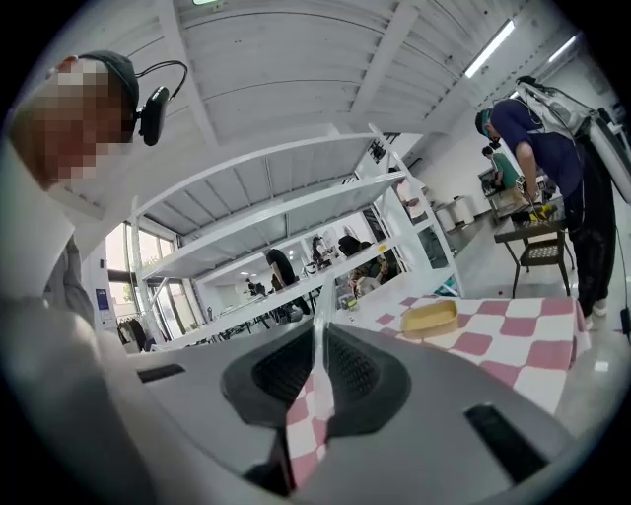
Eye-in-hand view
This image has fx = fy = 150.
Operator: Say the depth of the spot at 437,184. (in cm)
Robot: 354.1 centimetres
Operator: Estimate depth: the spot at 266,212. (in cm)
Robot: 74.2 centimetres
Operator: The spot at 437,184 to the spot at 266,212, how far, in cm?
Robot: 506.9 centimetres
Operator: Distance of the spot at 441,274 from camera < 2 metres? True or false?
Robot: true
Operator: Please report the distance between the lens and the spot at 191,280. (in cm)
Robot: 111.1 centimetres
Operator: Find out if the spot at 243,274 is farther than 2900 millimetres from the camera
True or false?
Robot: true
